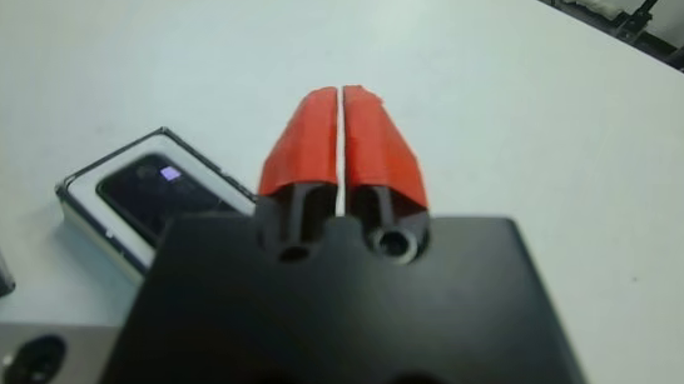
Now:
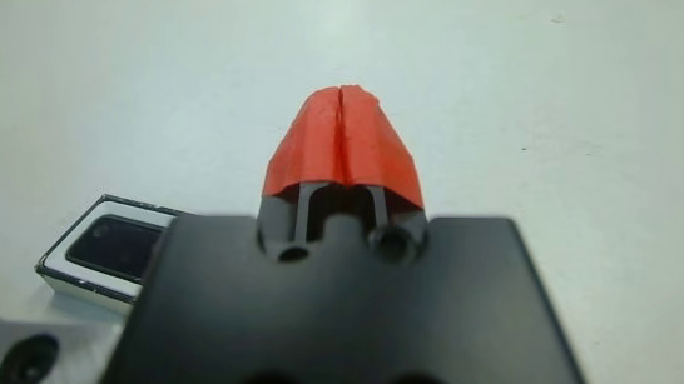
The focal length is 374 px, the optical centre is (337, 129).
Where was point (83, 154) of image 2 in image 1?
[143, 59]
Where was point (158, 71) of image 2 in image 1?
[247, 1]
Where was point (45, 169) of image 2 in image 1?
[97, 58]
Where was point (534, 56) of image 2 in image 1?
[650, 167]
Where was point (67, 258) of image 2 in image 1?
[96, 189]
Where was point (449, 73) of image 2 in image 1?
[557, 144]
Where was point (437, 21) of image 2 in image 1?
[552, 79]
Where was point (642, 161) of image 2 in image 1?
out of view
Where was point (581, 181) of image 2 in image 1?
out of view
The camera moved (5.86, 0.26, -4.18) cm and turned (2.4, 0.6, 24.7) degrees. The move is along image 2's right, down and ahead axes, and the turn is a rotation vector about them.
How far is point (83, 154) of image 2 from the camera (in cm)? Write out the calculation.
Match in image 1: (143, 59)
Lens distortion: small
With the camera's turn undone = (143, 59) rotated by (-2.4, -0.6, -24.7) degrees = (130, 163)
Disparity in x = 130 - 83 = 47 px
Pixels from centre = 130 - 337 = -207 px
Depth = (focal length × move right - pixels from centre × move ahead) / disparity = (374 × 5.86 - (-207) × (-4.18)) / 47 = (2191.64 - 865.26) / 47 = 1326.38 / 47 = 28.2 cm
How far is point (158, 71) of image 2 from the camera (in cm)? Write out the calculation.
Match in image 1: (247, 1)
Lens distortion: small
With the camera's turn undone = (247, 1) rotated by (-2.4, -0.6, -24.7) degrees = (202, 67)
Disparity in x = 202 - 158 = 44 px
Pixels from centre = 202 - 337 = -135 px
Depth = (focal length × move right - pixels from centre × move ahead) / disparity = (374 × 5.86 - (-135) × (-4.18)) / 44 = (2191.64 - 564.3) / 44 = 1627.34 / 44 = 37.0 cm
